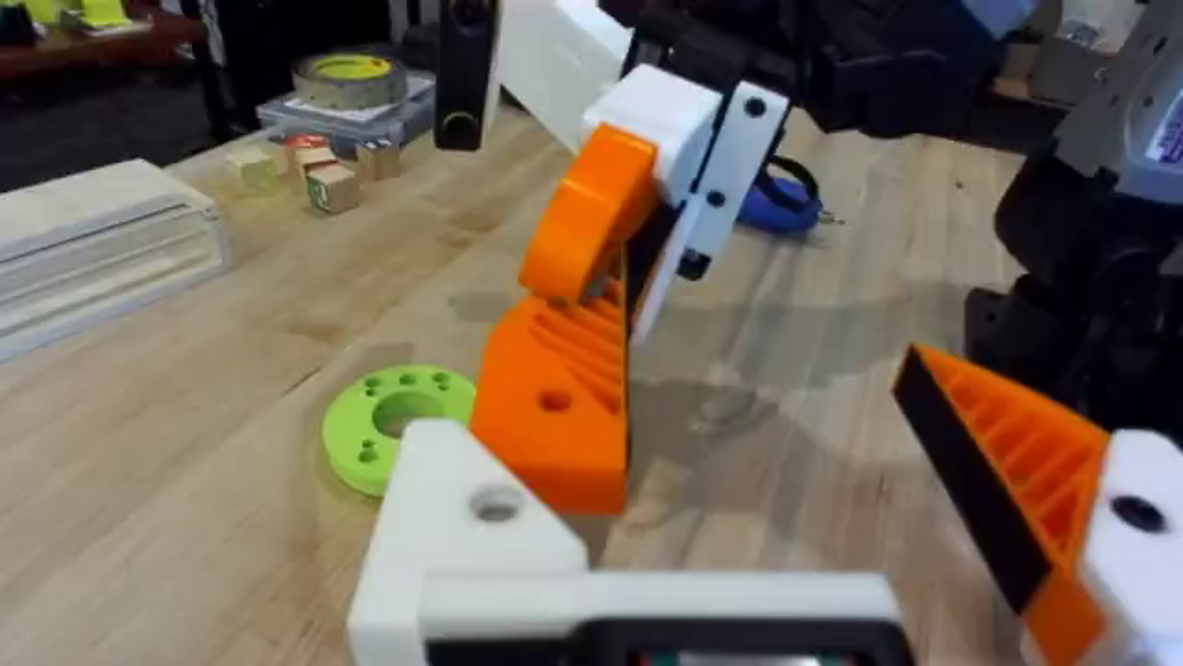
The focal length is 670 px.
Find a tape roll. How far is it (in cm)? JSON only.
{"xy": [346, 82], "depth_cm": 66.3}
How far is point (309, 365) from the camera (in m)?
0.424
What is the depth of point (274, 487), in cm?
34.8
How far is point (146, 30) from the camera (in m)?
1.284
